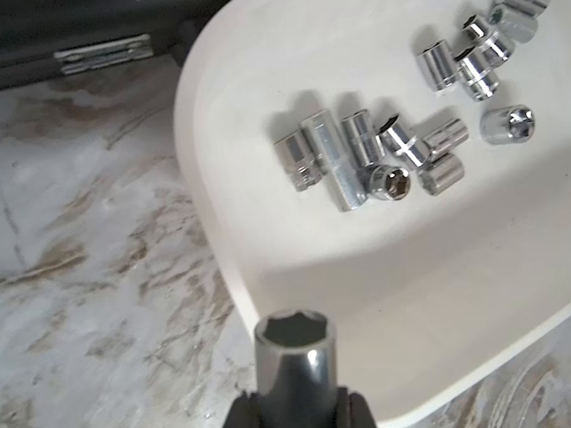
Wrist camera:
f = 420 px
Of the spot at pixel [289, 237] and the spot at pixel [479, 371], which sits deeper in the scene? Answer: That would be the spot at pixel [289, 237].
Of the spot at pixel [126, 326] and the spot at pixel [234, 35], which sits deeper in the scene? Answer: That would be the spot at pixel [126, 326].
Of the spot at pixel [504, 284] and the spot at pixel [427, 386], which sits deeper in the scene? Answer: That would be the spot at pixel [504, 284].
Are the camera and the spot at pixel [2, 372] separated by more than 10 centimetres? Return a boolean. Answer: true
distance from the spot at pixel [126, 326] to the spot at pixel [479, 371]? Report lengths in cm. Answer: It's about 15.6 centimetres.
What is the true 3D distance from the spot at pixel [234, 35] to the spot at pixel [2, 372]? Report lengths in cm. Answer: Best guess: 16.7 centimetres.
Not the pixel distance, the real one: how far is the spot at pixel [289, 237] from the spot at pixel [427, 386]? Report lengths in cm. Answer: Close to 8.7 centimetres.
